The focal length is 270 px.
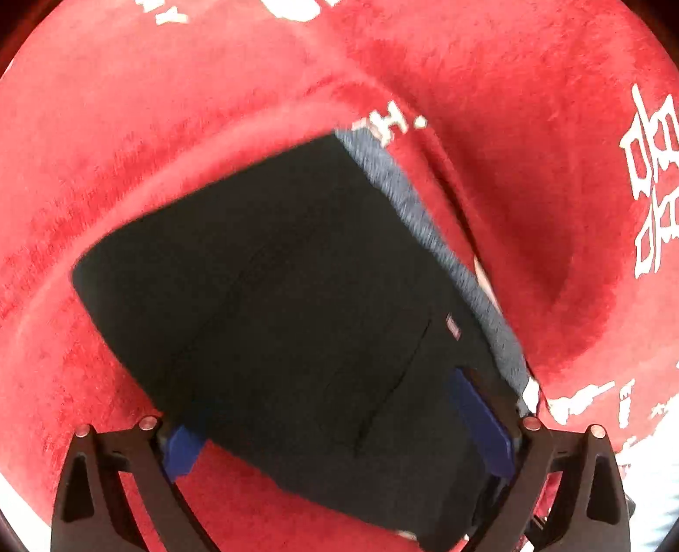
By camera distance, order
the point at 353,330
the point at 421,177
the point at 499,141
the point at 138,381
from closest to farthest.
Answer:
the point at 138,381 < the point at 353,330 < the point at 499,141 < the point at 421,177

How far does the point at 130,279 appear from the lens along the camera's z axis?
0.087 m

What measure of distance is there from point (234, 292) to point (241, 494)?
0.108m

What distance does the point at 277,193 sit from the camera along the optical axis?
0.126 metres

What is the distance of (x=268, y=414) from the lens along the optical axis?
0.319ft

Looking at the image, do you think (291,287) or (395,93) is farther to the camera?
(395,93)

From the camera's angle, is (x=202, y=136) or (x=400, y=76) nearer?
(x=202, y=136)

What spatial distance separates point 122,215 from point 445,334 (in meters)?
0.207

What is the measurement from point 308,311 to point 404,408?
8.2cm

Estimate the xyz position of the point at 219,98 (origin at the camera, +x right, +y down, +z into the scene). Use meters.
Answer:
(-0.081, -0.121, 0.140)

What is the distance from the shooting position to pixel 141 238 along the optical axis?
0.093 m

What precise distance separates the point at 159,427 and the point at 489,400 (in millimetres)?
111

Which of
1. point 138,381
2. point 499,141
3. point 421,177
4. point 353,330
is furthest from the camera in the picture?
point 421,177

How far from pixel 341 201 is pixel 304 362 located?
8.4 cm

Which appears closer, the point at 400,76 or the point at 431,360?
the point at 431,360

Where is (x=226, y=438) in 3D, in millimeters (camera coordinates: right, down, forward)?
(-46, 65, 87)

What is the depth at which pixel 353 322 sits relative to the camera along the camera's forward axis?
12.9 cm

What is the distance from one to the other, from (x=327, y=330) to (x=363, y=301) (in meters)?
0.025

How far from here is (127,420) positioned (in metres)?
0.082

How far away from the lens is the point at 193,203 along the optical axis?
108 mm

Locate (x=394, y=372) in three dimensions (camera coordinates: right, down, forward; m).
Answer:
(0.030, 0.052, 0.137)

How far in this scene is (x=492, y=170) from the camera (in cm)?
20.0

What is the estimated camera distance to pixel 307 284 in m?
0.121
